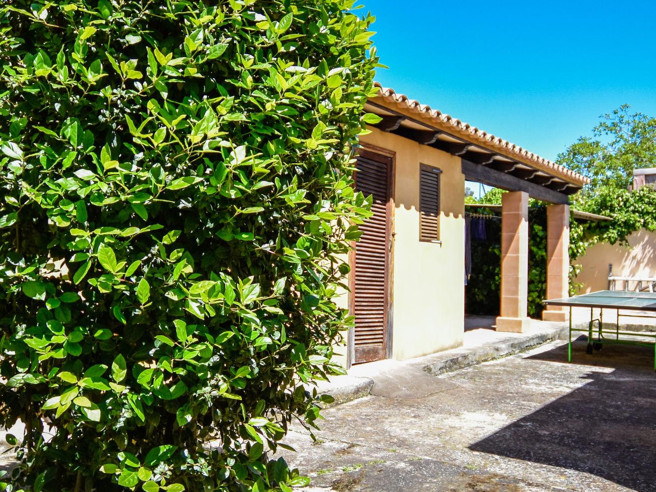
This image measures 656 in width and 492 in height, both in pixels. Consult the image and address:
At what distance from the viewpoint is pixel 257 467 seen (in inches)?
94.7

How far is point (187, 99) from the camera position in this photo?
2.21 meters

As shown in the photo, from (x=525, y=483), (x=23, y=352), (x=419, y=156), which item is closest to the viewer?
(x=23, y=352)

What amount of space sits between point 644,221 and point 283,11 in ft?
60.1

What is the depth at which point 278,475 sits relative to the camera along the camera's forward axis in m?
2.51

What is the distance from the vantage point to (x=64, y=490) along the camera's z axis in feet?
7.21

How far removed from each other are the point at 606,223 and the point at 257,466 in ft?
60.6

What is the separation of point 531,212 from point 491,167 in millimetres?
4486

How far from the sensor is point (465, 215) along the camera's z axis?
1541 cm

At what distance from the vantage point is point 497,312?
1584 centimetres

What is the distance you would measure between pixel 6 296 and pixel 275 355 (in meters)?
1.02

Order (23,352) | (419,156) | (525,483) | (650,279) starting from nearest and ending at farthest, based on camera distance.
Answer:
1. (23,352)
2. (525,483)
3. (419,156)
4. (650,279)

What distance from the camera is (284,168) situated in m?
2.38

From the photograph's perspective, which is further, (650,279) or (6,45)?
(650,279)

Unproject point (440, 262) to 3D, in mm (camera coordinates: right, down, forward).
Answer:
(1824, 274, 9861)

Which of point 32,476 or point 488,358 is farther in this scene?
point 488,358

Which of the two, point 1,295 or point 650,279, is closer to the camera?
point 1,295

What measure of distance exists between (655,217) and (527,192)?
729 centimetres

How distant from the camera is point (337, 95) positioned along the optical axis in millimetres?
2512

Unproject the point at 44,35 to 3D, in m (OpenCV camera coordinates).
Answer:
(-1.11, -0.82, 2.33)

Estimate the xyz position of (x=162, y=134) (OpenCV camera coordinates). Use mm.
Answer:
(-566, -380, 2045)

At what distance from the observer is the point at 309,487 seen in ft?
12.6

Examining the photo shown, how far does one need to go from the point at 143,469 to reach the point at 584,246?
722 inches
